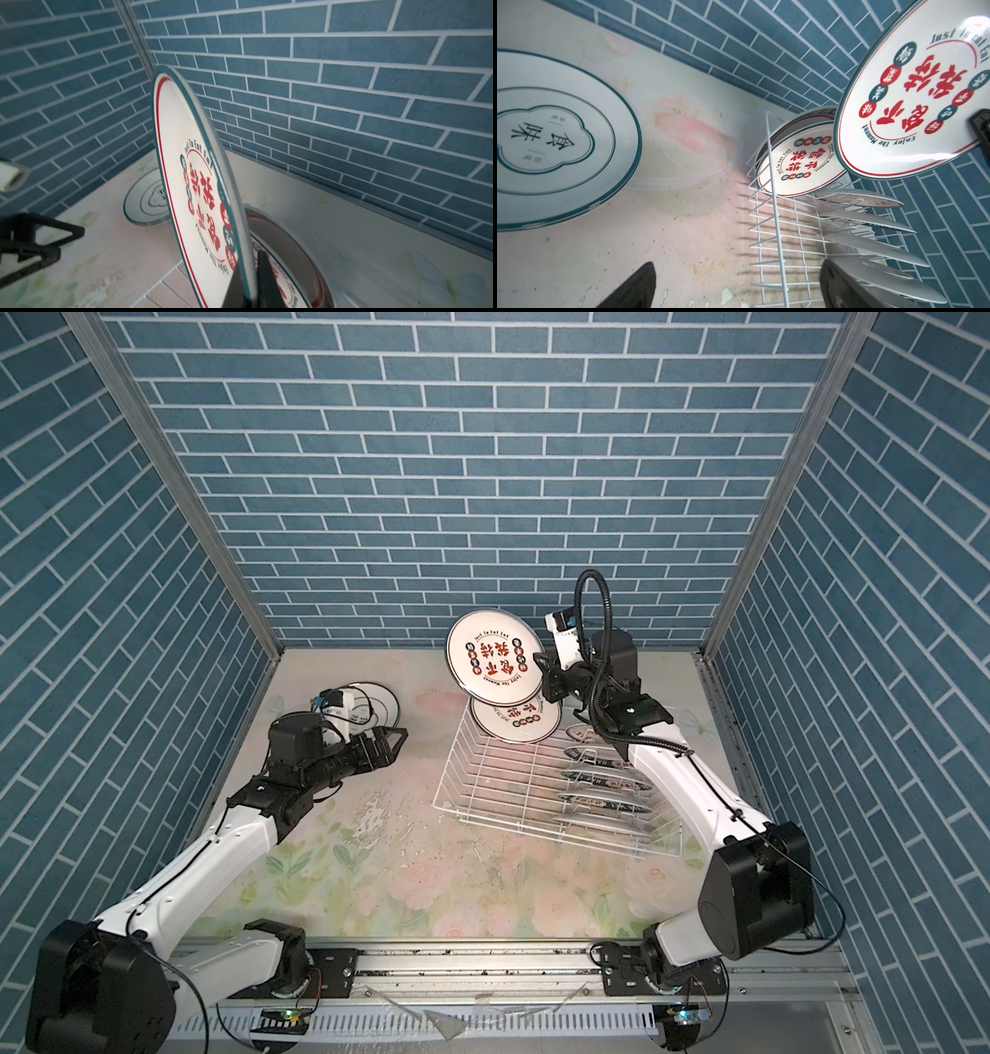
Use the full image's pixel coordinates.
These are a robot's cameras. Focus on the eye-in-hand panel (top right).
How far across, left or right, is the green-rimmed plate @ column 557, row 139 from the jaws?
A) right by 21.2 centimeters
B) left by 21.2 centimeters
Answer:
B) left by 21.2 centimeters
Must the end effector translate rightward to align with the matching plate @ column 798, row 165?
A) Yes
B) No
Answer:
A) Yes
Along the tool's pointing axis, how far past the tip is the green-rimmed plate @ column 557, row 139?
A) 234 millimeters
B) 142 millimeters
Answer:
B) 142 millimeters
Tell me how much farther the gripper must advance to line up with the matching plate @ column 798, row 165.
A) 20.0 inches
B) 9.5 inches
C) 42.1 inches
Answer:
B) 9.5 inches
